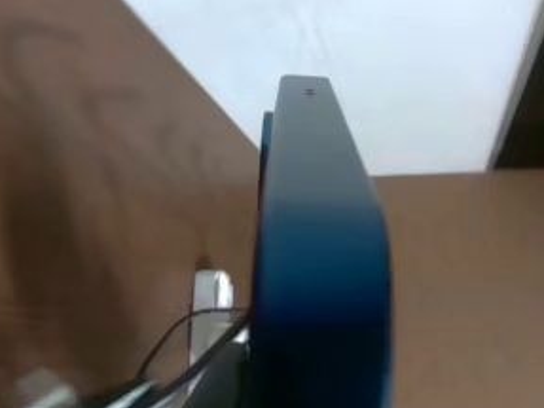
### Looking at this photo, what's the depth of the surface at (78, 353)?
462 mm

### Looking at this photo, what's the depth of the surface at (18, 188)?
393 mm

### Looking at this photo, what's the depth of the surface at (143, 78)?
569 mm

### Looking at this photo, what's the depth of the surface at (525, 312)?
973 mm

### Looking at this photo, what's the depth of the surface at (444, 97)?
732 mm

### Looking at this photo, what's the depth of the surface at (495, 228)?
1015 mm

